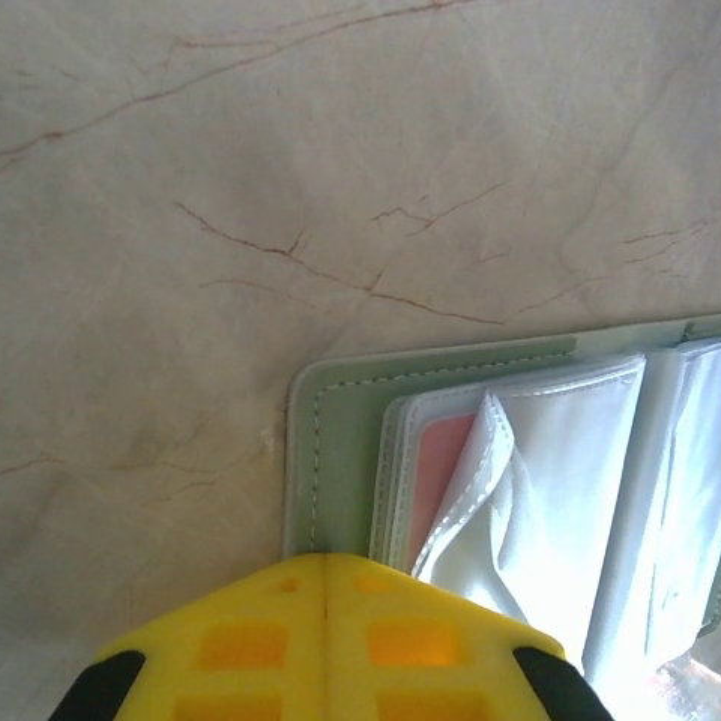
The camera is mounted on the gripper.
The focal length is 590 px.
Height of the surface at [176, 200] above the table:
0 inches
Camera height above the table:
3 inches
